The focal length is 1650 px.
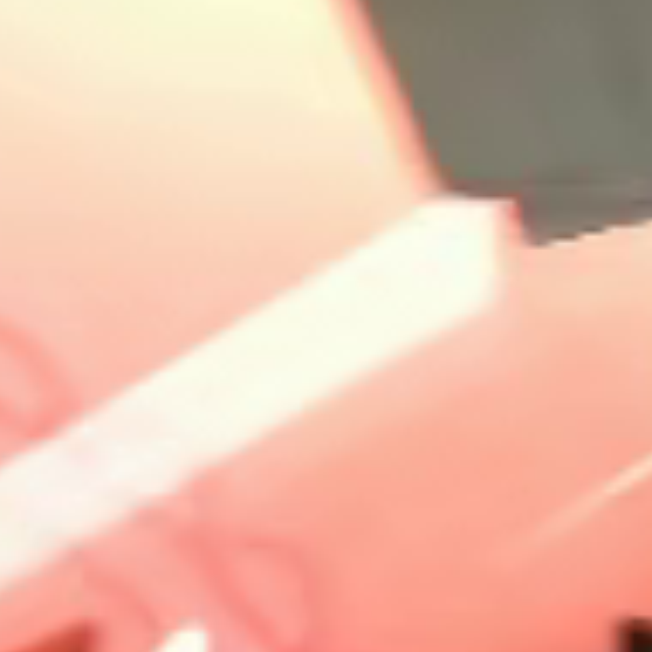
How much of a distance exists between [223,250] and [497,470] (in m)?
0.08

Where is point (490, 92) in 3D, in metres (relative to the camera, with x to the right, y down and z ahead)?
(0.029, -0.041, 0.292)

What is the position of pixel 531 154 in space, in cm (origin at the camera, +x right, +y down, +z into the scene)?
(3.7, -3.1, 29.8)

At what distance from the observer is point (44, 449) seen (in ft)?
1.12

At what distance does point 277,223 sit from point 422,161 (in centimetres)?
3.0

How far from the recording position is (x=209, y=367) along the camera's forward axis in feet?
1.08

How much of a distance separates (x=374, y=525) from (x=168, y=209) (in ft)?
0.28

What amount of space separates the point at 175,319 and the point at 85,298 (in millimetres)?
18

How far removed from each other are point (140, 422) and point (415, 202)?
0.07 metres

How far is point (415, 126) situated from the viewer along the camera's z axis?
0.976 ft

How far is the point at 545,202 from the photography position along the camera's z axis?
0.30 m

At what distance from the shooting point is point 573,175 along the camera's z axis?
299 millimetres

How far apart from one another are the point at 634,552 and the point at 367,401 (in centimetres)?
7.2

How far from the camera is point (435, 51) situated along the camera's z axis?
0.29 meters

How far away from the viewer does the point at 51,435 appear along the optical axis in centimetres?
33.8

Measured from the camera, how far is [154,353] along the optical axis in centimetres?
32.7

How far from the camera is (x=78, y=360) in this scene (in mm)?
328

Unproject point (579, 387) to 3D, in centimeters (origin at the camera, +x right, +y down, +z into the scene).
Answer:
(5.1, 1.2, 32.9)
